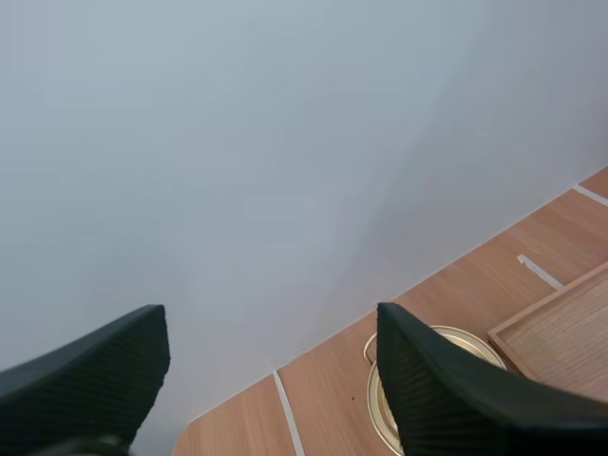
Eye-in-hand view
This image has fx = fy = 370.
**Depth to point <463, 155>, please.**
approx. 526 mm

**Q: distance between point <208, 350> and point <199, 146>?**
approx. 332 mm

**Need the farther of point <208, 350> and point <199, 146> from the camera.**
point <208, 350>

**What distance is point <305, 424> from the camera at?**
approx. 563 mm

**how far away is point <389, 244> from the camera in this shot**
approx. 575 mm

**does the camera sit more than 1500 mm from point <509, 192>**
no

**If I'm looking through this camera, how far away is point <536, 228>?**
approx. 617 mm

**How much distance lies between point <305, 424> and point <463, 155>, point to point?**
approx. 464 mm

